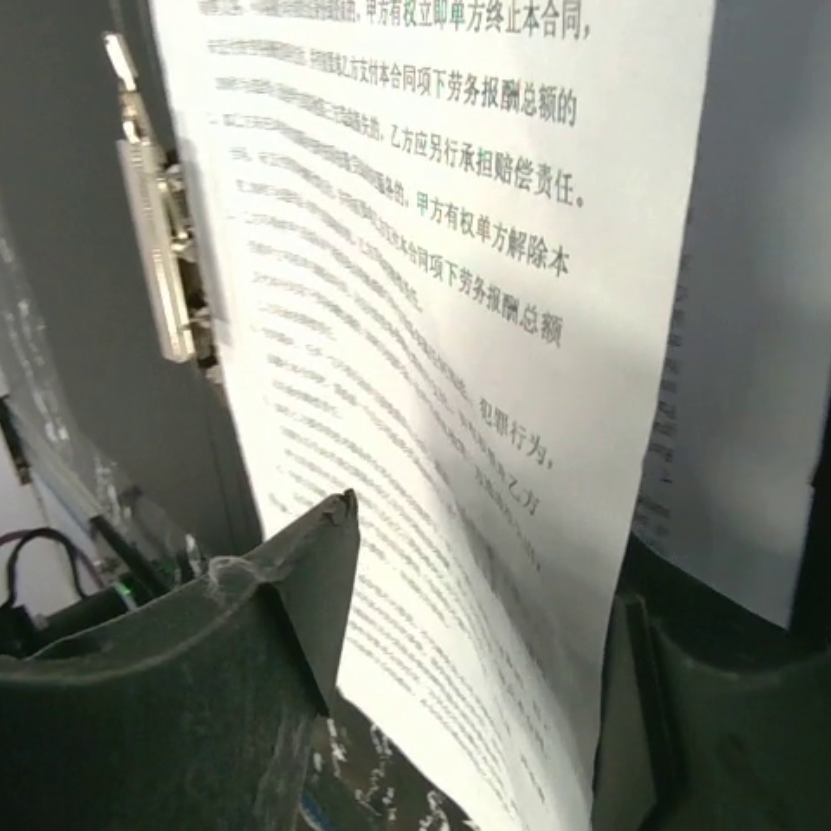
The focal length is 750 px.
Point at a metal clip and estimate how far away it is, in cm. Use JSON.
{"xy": [149, 165], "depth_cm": 22.1}
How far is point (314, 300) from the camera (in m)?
0.209
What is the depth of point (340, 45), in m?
0.162
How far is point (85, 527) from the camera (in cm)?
62.9
